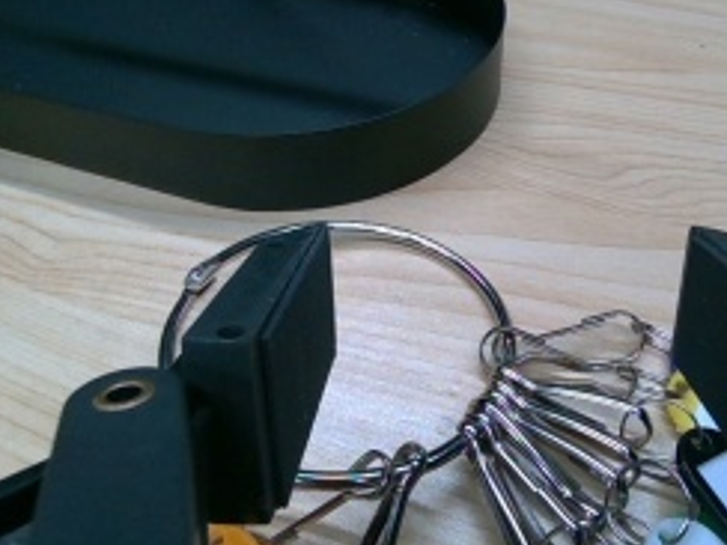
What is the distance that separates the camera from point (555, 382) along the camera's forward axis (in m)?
0.154

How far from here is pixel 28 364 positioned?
181mm

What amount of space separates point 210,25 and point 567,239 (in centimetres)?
19.6

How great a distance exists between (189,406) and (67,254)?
154mm

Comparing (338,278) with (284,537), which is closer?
(284,537)

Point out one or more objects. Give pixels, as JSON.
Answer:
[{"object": "key ring", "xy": [505, 346]}]

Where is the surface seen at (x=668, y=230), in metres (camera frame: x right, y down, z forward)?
(0.094, -0.013, 0.189)

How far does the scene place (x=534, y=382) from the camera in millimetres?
153

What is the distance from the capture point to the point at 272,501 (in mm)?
77

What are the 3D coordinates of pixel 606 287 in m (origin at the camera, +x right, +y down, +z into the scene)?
(0.069, 0.004, 0.177)

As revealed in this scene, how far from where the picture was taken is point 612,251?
0.186 m

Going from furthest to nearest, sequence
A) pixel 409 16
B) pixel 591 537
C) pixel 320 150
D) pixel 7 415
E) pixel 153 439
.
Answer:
pixel 409 16, pixel 320 150, pixel 7 415, pixel 591 537, pixel 153 439

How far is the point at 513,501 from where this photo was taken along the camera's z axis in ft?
0.433

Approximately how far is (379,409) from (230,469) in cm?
8.7

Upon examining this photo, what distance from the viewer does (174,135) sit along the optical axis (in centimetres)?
19.8

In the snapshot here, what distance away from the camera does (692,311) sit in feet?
0.288

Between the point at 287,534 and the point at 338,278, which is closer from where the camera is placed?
the point at 287,534

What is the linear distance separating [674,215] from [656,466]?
0.090 m
